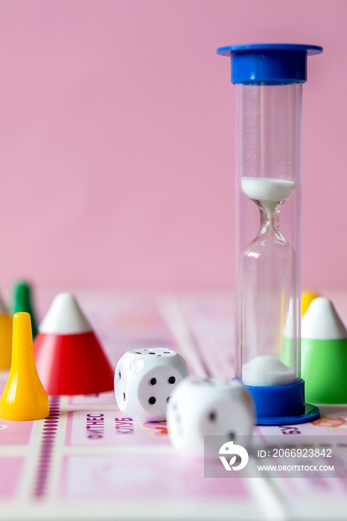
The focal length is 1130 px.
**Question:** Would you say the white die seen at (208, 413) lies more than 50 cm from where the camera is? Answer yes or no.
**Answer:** no

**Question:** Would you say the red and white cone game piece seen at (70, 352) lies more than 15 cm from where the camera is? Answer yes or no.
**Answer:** yes

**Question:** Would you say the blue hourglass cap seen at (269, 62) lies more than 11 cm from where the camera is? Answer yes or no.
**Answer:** yes

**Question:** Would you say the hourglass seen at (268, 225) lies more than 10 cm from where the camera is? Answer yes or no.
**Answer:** yes

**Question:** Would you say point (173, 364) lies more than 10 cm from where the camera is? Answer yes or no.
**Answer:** yes

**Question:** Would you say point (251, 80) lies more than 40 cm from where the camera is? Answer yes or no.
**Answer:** no

